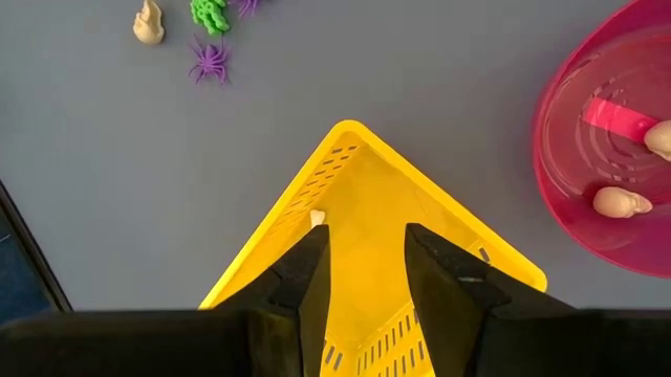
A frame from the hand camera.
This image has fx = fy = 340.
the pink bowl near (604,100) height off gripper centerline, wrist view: 3.7cm up
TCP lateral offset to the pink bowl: 12.0cm right
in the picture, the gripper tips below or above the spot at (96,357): above
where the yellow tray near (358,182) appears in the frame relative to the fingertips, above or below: above
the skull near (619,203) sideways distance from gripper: 12.6cm right
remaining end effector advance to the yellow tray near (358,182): 9.8cm
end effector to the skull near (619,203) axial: 5.3cm
